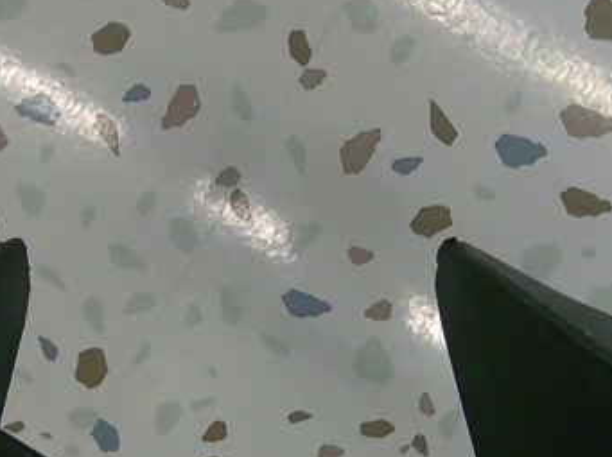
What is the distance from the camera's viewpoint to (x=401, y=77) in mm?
270

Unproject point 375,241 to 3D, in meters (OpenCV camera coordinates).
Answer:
(0.027, 0.005, 0.285)

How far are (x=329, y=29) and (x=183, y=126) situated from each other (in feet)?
0.224

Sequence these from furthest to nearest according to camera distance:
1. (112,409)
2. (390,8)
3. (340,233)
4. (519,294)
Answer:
1. (112,409)
2. (340,233)
3. (390,8)
4. (519,294)

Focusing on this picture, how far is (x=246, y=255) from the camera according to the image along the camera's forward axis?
288 millimetres

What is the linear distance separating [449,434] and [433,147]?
119 mm

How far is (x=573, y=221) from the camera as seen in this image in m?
0.280

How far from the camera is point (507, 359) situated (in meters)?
0.117

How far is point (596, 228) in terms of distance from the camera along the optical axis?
0.280 meters

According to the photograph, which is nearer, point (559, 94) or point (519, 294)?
point (519, 294)

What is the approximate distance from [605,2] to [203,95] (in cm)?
15.3

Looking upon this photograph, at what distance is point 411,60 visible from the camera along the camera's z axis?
268 millimetres

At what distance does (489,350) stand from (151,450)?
0.222 m

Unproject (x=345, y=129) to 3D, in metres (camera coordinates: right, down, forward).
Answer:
(0.015, -0.038, 0.275)

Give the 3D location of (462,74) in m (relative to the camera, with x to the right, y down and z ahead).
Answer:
(0.058, -0.058, 0.269)

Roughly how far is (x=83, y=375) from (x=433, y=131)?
0.587ft

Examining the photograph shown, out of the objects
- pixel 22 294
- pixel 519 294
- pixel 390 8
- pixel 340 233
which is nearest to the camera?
pixel 519 294

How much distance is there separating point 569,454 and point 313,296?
7.73 inches

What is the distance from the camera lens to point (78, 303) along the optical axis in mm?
296

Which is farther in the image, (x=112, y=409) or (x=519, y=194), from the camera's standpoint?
(x=112, y=409)

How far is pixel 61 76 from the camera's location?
27.4cm

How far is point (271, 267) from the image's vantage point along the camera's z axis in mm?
289

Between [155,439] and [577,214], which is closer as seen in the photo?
[577,214]
